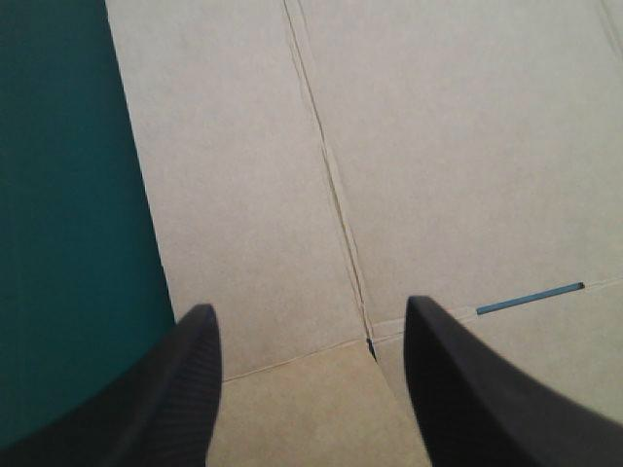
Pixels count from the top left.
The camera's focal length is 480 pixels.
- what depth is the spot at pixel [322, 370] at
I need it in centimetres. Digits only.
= 26.6
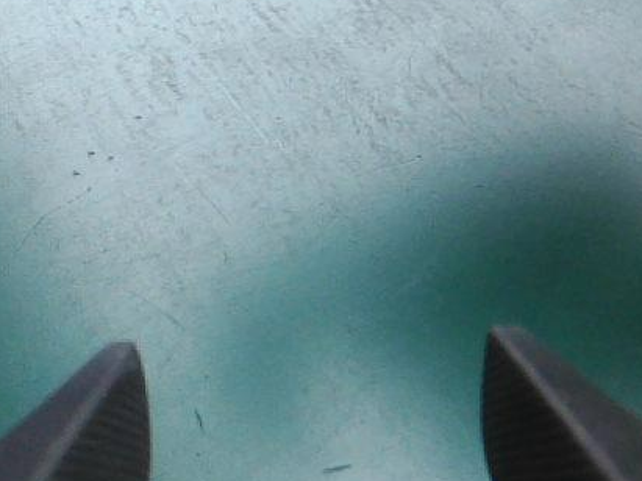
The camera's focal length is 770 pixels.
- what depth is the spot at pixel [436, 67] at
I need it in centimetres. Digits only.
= 38.4
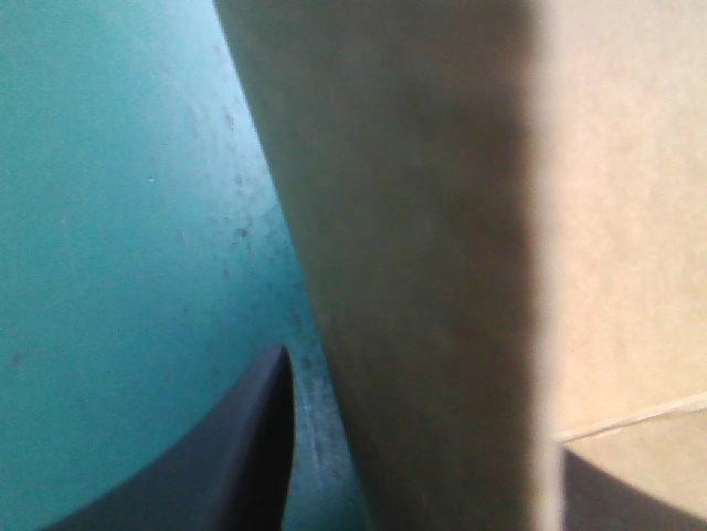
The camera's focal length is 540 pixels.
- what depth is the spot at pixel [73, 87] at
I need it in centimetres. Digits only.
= 23.7
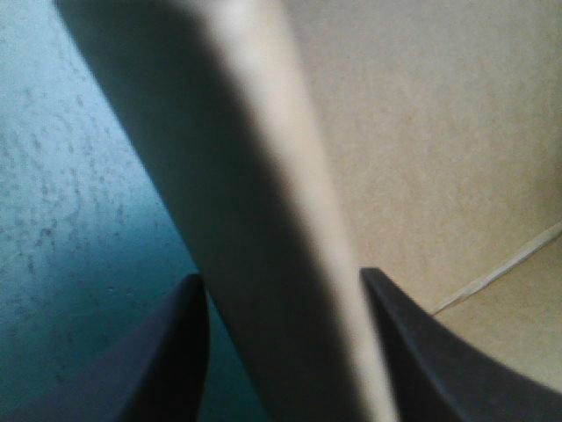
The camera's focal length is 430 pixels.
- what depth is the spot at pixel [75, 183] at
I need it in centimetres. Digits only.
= 26.0
